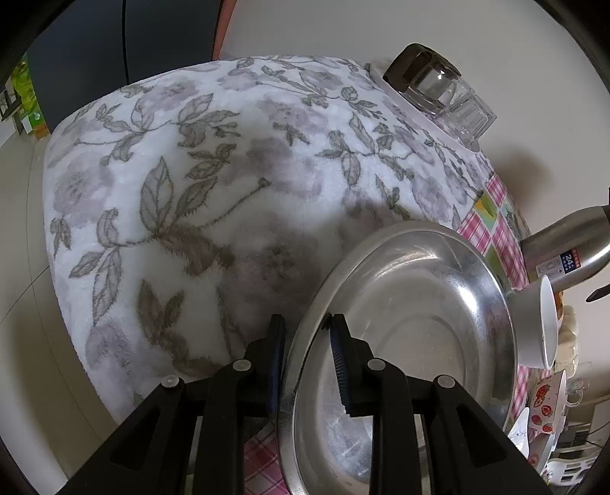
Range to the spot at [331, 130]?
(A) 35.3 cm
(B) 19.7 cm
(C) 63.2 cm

(B) 19.7 cm

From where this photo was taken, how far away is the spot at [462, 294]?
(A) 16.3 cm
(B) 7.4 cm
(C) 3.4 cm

(A) 16.3 cm

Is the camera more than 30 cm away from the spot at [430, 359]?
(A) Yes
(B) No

(B) No

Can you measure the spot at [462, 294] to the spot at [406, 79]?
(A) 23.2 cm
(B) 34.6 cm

(B) 34.6 cm

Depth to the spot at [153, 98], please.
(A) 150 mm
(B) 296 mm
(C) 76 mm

(A) 150 mm

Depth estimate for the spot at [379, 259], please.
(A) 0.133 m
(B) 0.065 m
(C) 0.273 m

(A) 0.133 m

